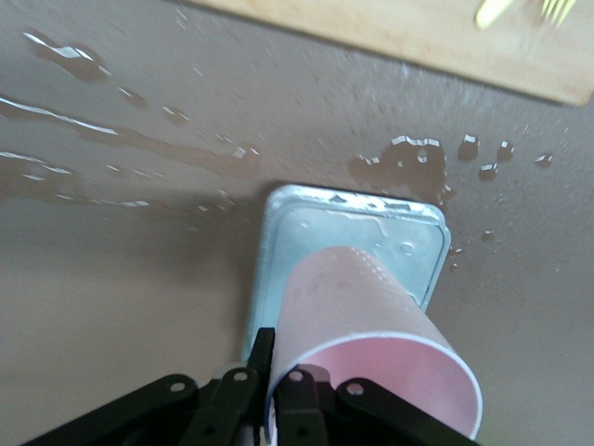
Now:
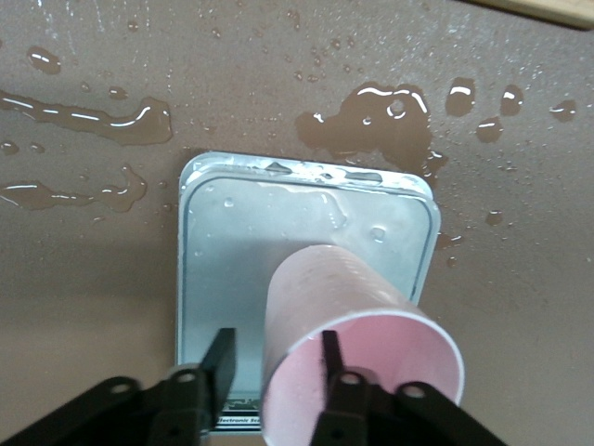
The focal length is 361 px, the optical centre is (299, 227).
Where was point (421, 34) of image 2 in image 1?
[444, 104]
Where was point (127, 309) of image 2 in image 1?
[209, 296]
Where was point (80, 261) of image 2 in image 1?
[179, 259]
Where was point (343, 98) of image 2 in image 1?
[384, 147]
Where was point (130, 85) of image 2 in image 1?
[233, 135]
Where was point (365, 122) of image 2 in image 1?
[399, 164]
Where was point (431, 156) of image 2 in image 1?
[444, 190]
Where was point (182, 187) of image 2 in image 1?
[268, 209]
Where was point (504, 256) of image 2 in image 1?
[493, 265]
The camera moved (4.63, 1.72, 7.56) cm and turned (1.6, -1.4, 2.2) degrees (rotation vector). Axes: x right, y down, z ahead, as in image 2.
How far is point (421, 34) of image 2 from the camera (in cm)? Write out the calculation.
Same point in image 1: (444, 104)
Lens distortion: small
With the camera's turn undone = (444, 104) rotated by (-1.6, 1.4, -2.2) degrees = (448, 108)
Shift in y = 108 - 34 = 74 px
Pixels from centre = 108 - 227 = -119 px
Depth = (focal length × move down - pixels from centre × move ahead) / shift = (361 × 1.72 - (-119) × 7.56) / 74 = (620.92 - (-899.64)) / 74 = 1520.56 / 74 = 20.5 cm
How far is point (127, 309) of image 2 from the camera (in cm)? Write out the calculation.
Same point in image 1: (209, 296)
Lens distortion: small
With the camera's turn undone = (209, 296) rotated by (-1.6, 1.4, -2.2) degrees = (221, 309)
Shift in x = 221 - 127 = 94 px
Pixels from centre = 221 - 299 = -78 px
Depth = (focal length × move right - pixels from centre × move ahead) / shift = (361 × 4.63 - (-78) × 7.56) / 94 = (1671.43 - (-589.68)) / 94 = 2261.11 / 94 = 24.1 cm
